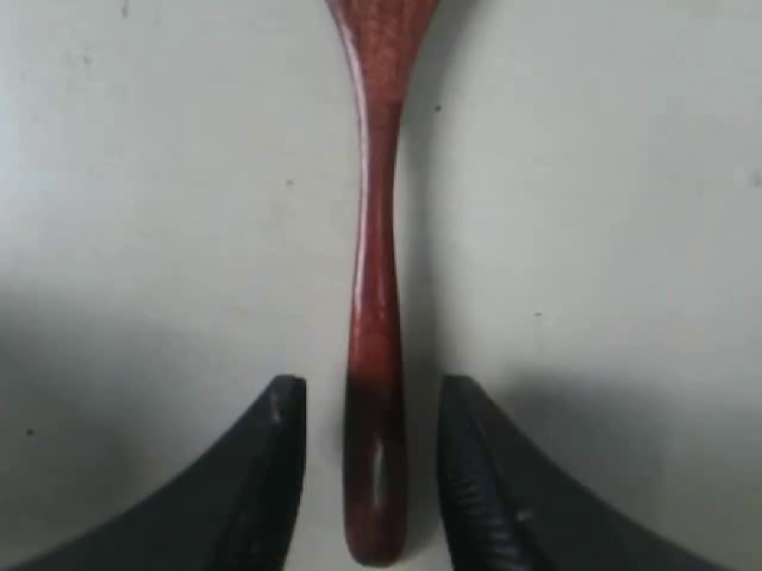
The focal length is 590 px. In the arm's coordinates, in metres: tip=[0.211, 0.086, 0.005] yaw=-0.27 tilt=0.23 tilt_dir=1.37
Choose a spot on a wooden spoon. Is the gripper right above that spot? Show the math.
Wooden spoon: at (382, 30)
Spot straight below the gripper: (376, 407)
Gap right in the image ≈ 0.000 m
Gap up in the image ≈ 0.079 m
Image right, in the arm's axes = (cos(yaw), sin(yaw)) = (cos(-0.27), sin(-0.27)) = (0.964, -0.267)
Image up, in the arm's axes = (-sin(yaw), cos(yaw)) = (0.267, 0.964)
Move = gap right · image right + gap up · image up = 0.000 · (0.964, -0.267) + 0.079 · (0.267, 0.964) = (0.021, 0.076) m
Target = tip + move = (0.211, 0.086) + (0.021, 0.076) = (0.232, 0.162) m
Length of the move = √(0.021² + 0.076²) = 0.079 m
Lined up (within 0.02 m)? 0.079 ≥ 0.02, so no
